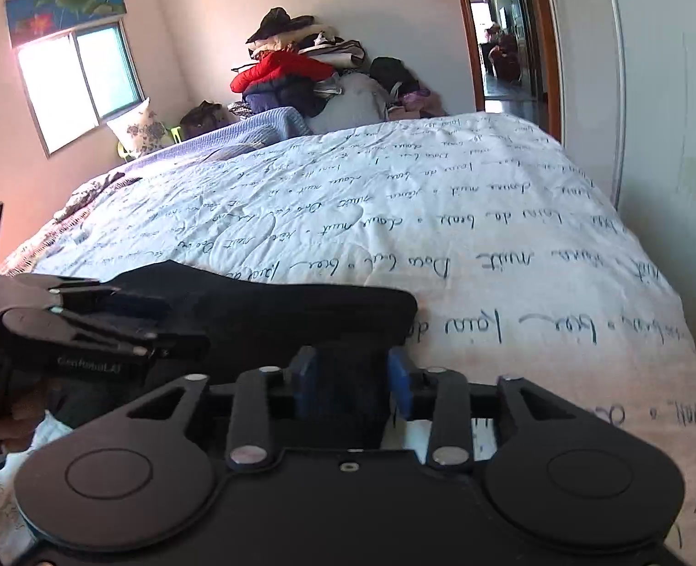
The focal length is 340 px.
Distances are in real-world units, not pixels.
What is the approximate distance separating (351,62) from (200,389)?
7.929ft

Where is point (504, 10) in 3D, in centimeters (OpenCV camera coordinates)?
(194.1, -337.1, 287.7)

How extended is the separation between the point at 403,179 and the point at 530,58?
13.569 feet

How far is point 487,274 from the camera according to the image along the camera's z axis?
23.1 cm

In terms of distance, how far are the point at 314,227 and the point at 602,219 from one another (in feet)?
0.97

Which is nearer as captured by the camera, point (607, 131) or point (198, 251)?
point (198, 251)

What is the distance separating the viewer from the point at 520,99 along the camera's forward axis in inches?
124.28

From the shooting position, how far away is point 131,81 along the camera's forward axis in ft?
7.18

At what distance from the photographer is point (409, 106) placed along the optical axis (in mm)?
2068

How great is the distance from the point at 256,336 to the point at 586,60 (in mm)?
1184

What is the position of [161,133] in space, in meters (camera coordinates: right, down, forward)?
(-1.524, -1.207, 2.293)

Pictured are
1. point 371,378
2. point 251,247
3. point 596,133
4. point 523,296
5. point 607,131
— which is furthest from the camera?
point 596,133

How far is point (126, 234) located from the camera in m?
0.56

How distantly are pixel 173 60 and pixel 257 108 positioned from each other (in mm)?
1687

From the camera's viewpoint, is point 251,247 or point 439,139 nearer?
point 251,247

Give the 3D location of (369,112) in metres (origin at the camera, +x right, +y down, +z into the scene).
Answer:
(0.132, -1.085, 1.991)

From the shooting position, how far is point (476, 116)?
594mm

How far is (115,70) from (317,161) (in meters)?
2.96

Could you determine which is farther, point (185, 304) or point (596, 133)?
point (596, 133)

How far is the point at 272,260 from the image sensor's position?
0.33 metres

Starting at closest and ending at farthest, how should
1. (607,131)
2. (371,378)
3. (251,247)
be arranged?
1. (371,378)
2. (251,247)
3. (607,131)

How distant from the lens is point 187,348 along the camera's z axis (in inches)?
7.45

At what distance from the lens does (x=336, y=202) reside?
40.3 cm
